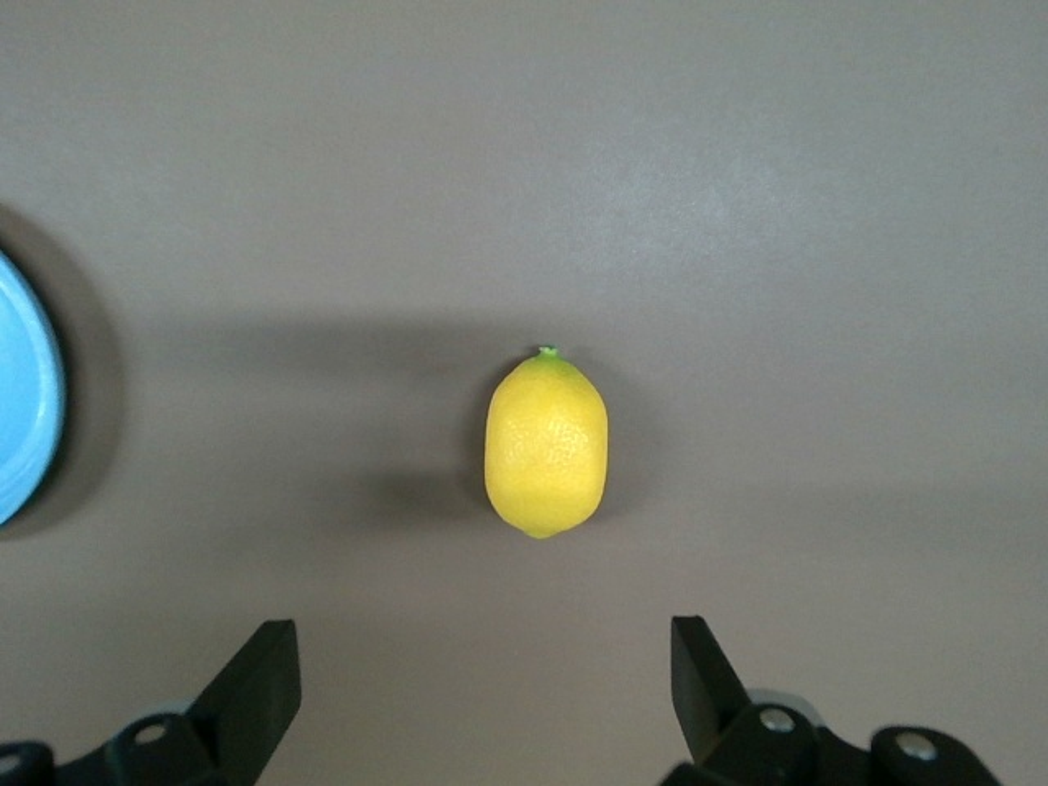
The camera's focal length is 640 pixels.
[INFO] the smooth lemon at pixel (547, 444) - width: 5.9cm
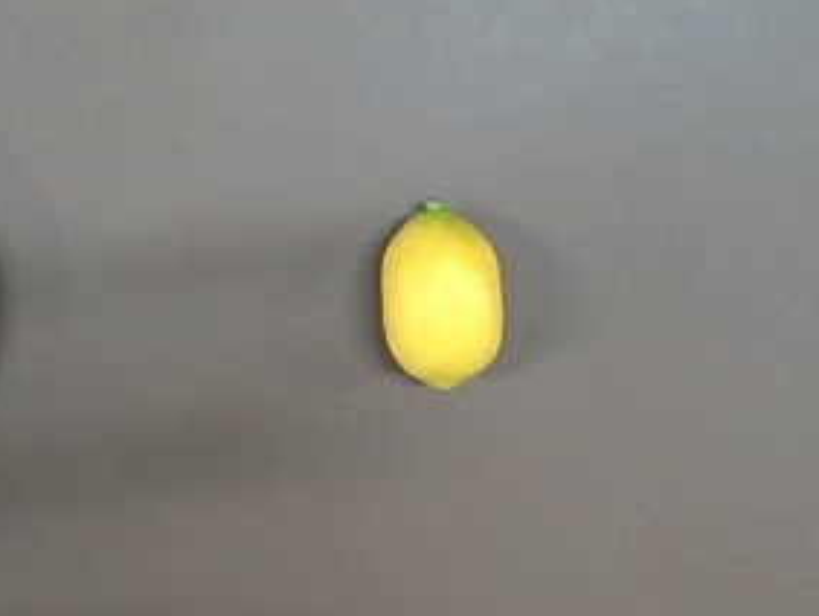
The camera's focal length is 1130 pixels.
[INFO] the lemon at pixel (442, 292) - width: 6.2cm
